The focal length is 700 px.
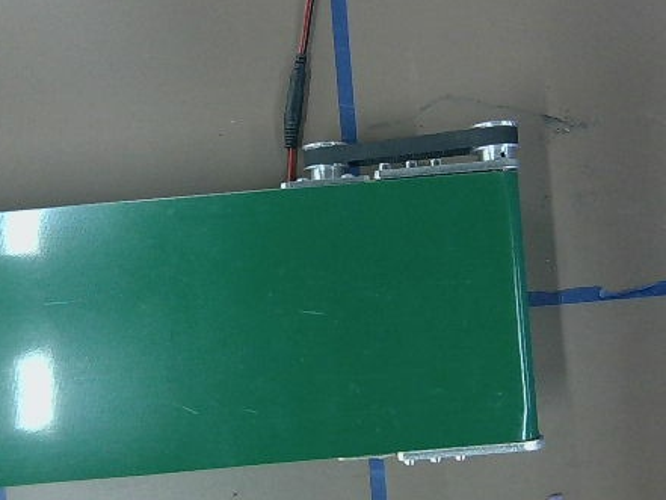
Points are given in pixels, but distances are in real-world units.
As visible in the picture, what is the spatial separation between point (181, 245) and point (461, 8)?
238 mm

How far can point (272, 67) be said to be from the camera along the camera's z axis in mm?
459

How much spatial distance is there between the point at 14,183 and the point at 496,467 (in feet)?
1.188

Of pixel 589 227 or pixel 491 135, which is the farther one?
pixel 589 227

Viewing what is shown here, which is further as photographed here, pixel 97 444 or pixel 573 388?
pixel 573 388

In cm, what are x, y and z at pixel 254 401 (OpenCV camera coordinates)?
(-4.3, 8.3, 38.4)

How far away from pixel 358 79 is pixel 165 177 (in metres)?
0.140

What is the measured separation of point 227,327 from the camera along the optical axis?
0.386 meters

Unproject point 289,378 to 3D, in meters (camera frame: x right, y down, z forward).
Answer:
(-0.024, 0.071, 0.384)

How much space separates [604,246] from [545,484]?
0.161 meters

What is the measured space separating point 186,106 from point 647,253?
31.5 cm

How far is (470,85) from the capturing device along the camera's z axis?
0.456 m

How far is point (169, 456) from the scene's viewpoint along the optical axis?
38.3cm

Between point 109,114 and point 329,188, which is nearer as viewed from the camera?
point 329,188

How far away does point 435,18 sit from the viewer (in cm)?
45.8

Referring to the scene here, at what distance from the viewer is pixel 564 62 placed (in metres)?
0.456

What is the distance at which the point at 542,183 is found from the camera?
454 millimetres

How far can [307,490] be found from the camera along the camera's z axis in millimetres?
450

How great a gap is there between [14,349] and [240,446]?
0.442 ft

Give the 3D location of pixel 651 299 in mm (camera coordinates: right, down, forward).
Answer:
(210, 33, 450)

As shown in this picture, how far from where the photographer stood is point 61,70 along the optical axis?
1.511ft
